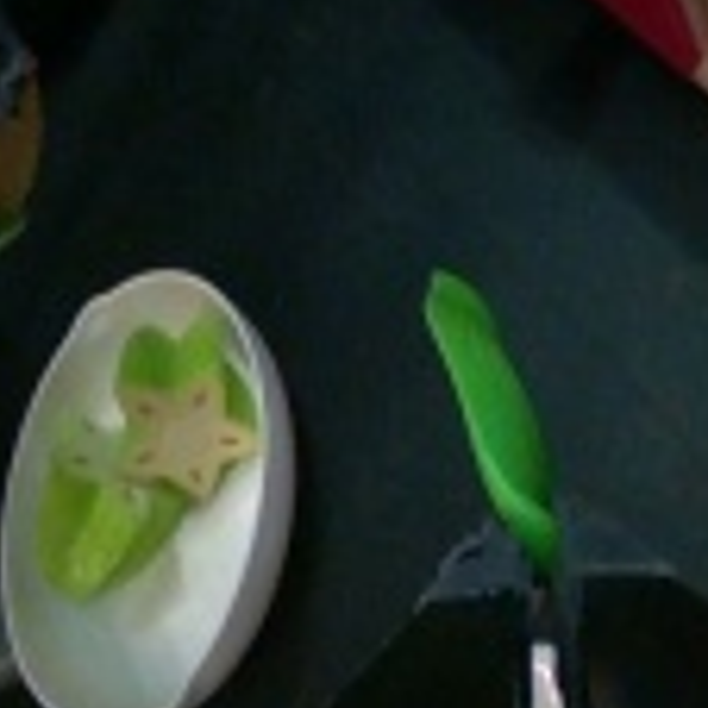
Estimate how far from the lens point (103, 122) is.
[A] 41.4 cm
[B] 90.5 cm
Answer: [A]
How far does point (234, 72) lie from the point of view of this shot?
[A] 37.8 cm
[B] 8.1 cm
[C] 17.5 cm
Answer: [A]
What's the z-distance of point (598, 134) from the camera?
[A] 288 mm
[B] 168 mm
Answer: [A]
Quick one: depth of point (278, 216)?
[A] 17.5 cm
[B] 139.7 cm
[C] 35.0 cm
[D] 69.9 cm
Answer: [C]
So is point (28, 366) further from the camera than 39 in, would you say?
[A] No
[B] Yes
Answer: [A]
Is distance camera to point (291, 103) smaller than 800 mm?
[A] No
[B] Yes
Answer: [B]
